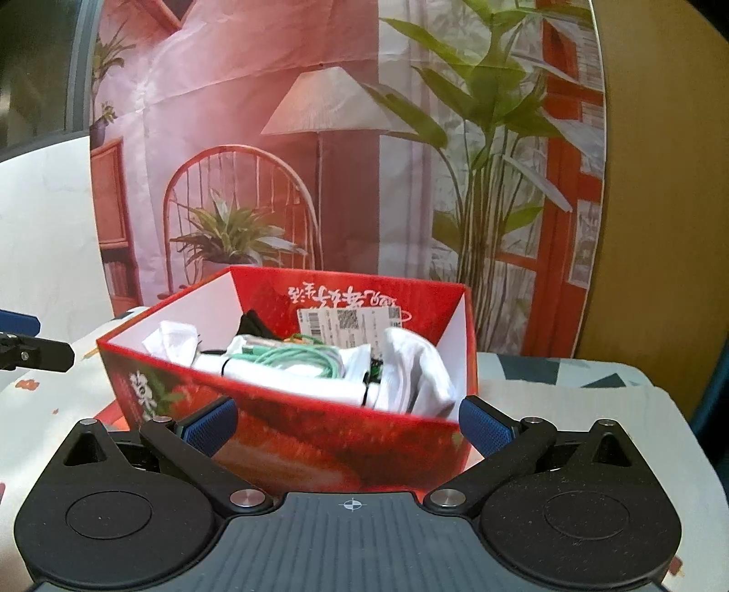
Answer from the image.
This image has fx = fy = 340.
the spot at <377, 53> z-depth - 45cm
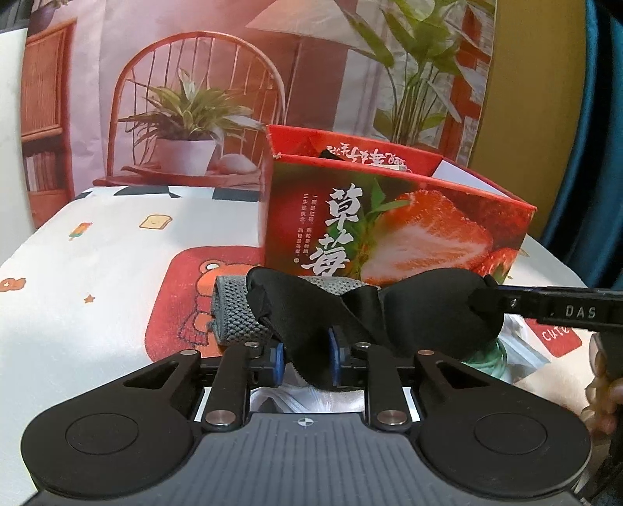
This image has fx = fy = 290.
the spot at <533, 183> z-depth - 60cm
